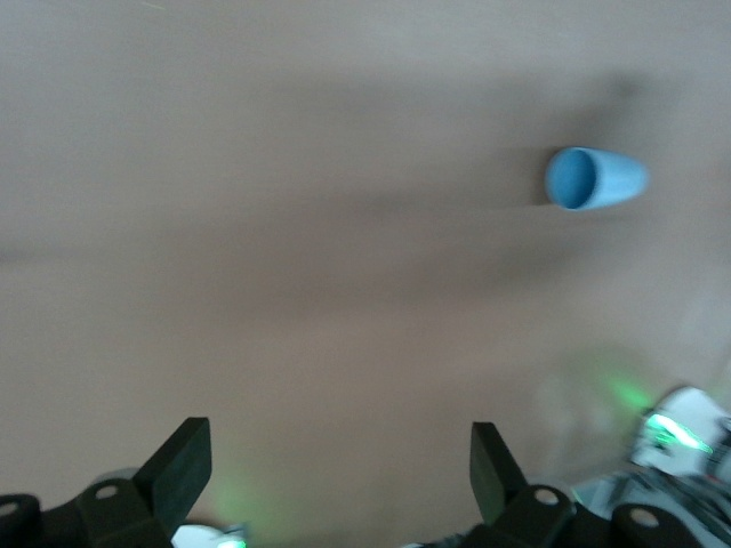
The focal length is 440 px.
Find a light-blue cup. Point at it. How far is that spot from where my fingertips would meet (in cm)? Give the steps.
Where the fingertips would meet: at (341, 446), depth: about 16.4 cm
Light-blue cup: at (585, 177), depth: about 56.5 cm
Forward = object depth - fingertip depth = 56.5 - 16.4 = 40.1 cm
Right of the fingertips: about 28.8 cm
Down from the fingertips: about -19.3 cm
Distance = sqrt(forward^2 + right^2 + down^2) = sqrt(40.1^2 + 28.8^2 + (-19.3)^2) = 53.0 cm
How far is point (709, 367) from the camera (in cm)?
97.6
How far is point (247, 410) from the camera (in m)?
0.576
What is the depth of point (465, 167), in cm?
53.6
